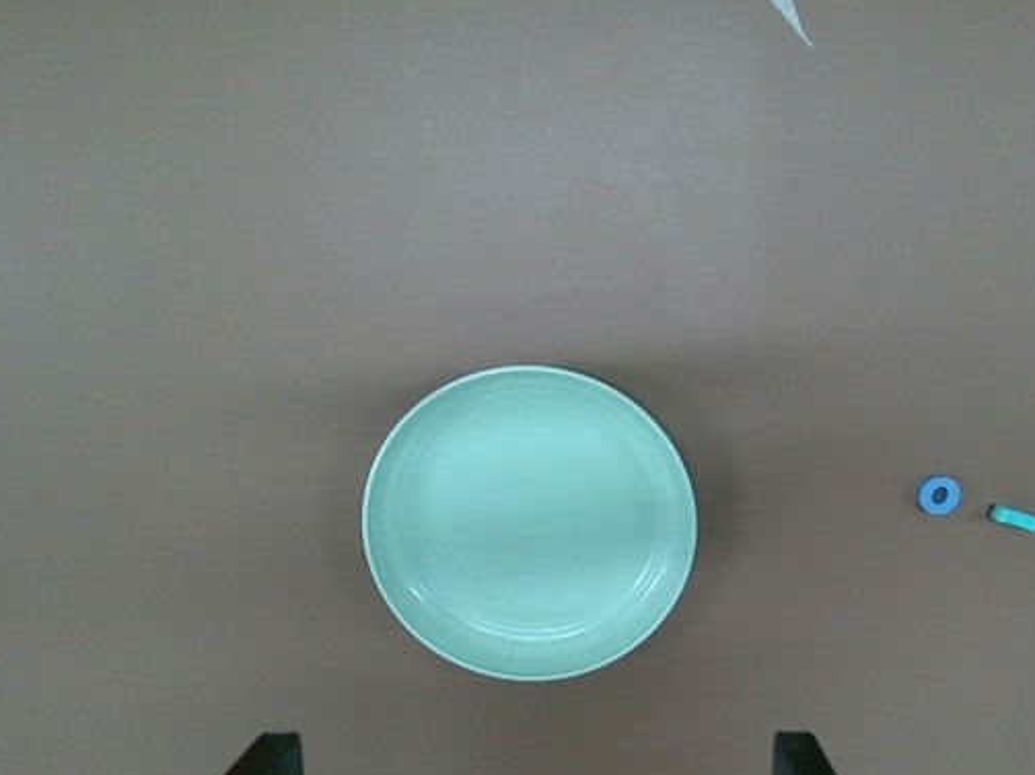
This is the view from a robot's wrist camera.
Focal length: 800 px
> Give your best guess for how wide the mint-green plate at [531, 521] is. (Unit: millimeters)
199 mm.
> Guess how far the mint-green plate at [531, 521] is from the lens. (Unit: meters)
0.496 m.
